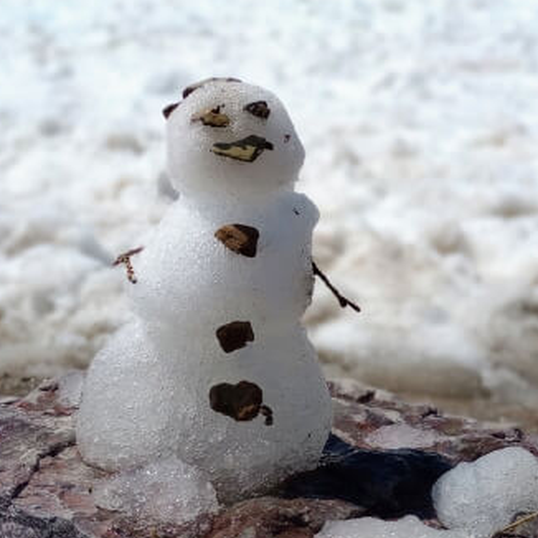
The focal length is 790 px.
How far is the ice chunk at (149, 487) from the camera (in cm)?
37.1
